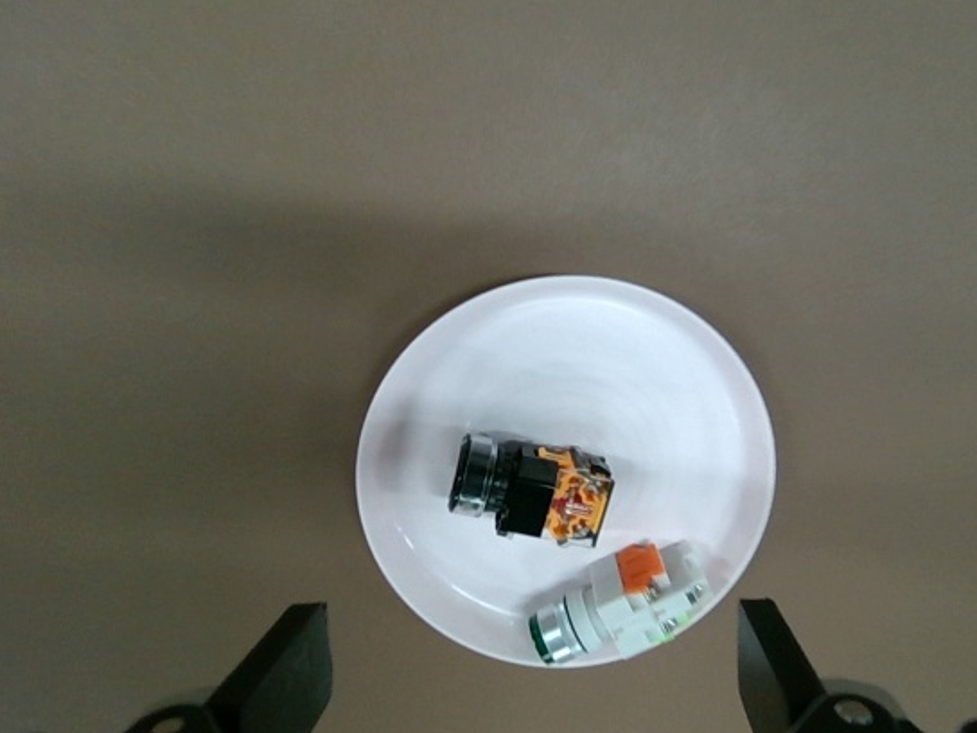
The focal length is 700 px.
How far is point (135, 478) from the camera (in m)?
0.308
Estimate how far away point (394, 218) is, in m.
0.292
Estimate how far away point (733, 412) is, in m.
0.313
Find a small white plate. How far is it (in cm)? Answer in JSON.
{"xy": [597, 365], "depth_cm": 30.9}
